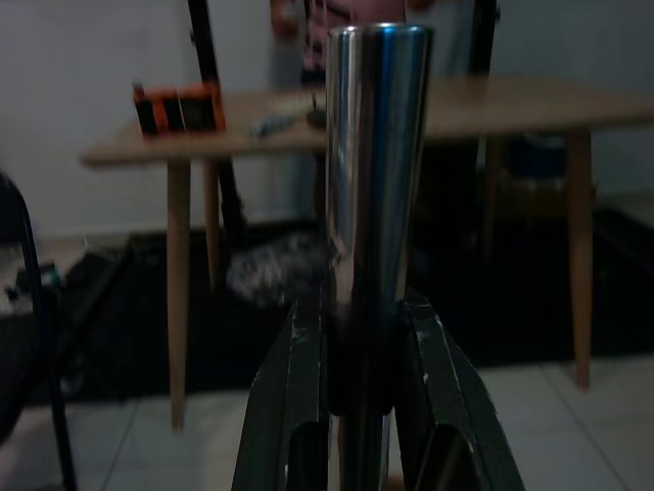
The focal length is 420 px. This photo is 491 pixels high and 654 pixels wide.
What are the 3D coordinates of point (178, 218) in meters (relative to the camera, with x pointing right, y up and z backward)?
(-0.298, 0.053, -0.805)

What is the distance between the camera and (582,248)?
0.870 metres

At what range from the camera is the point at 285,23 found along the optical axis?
3.859 ft

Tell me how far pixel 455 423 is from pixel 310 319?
3.4 cm

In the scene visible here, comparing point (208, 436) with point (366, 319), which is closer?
point (366, 319)

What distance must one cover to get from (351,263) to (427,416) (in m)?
0.029

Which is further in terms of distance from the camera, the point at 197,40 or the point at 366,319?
the point at 197,40

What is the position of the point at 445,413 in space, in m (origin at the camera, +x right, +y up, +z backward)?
(0.018, -0.026, -0.064)

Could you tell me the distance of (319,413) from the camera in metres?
0.064

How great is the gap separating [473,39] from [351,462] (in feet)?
4.744

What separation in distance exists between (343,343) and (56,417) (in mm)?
855

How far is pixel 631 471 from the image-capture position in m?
0.826

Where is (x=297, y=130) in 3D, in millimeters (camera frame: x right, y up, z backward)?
(-60, 208, -747)

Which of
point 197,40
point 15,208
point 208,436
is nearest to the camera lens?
point 15,208

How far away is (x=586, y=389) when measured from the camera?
991 millimetres

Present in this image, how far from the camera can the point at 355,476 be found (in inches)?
4.00

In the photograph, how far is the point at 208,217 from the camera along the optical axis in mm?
1250

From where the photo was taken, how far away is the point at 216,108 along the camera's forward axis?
0.759m

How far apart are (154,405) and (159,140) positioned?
663mm

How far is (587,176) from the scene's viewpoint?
0.824 meters

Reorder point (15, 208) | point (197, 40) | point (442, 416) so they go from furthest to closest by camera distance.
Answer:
point (197, 40) → point (15, 208) → point (442, 416)

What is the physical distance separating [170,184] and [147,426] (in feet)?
1.917

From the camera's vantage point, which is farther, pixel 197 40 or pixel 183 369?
pixel 197 40
